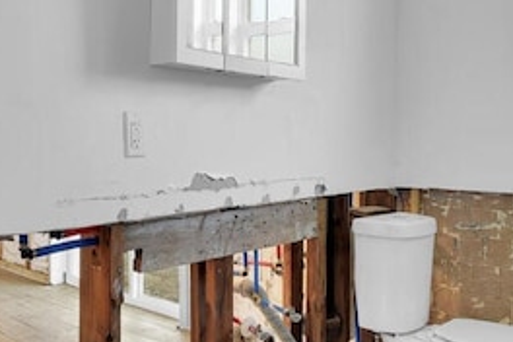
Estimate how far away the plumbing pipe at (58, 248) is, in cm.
139.7
